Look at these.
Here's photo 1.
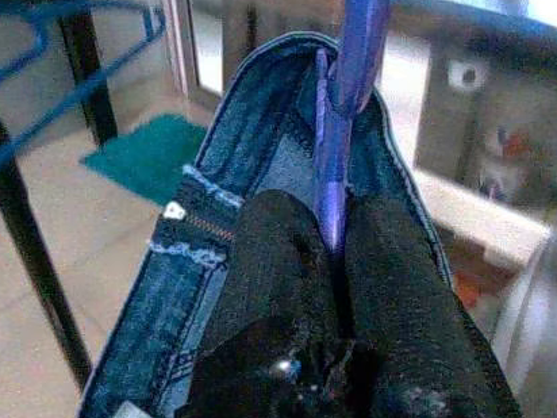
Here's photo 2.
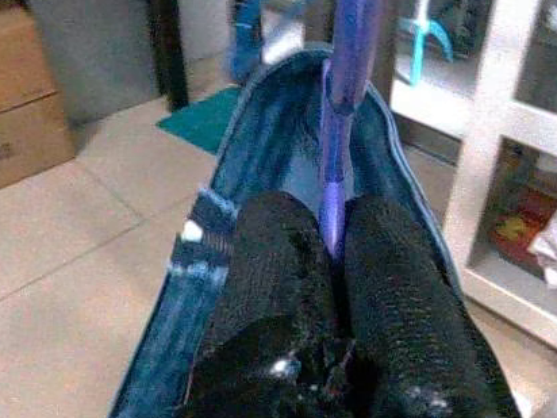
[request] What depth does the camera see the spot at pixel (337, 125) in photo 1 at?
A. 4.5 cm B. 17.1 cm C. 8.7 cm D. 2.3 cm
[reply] C
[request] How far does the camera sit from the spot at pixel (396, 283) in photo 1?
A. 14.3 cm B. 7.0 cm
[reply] B
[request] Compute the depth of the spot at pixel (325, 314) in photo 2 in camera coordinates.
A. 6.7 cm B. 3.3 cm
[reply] A
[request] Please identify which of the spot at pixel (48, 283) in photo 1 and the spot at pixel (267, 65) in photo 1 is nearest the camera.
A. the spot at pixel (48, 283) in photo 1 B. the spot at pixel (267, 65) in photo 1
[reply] B
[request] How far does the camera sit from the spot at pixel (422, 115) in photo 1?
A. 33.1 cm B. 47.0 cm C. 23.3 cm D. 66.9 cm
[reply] D
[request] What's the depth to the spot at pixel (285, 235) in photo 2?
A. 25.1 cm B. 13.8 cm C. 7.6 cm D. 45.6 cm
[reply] C
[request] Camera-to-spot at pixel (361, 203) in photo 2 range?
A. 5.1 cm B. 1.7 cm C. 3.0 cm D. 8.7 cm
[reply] D
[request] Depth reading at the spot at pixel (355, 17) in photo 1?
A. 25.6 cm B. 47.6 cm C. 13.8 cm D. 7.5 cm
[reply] D
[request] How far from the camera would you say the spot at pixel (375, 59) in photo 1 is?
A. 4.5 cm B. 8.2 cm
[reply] B
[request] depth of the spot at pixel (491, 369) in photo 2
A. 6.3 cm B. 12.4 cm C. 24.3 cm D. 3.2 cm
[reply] A
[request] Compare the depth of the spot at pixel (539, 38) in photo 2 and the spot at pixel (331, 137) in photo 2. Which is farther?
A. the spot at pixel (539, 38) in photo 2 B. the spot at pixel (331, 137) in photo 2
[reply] A
